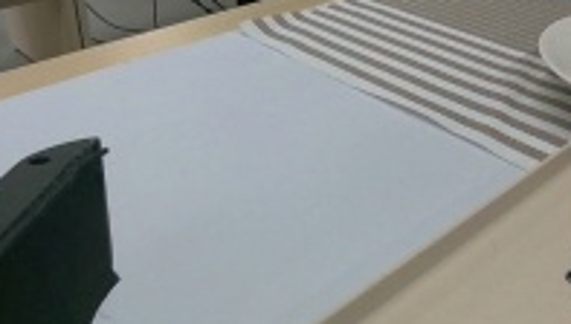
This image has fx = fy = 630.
### Is the spot at pixel (549,296) more than 24 inches from where the picture was taken? Return JSON.
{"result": false}

### Is the spot at pixel (424,180) more than 30 inches from where the picture was taken? Return JSON.
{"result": false}

### Is the spot at pixel (299,140) more than 12 inches from where the picture was taken? Return JSON.
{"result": true}

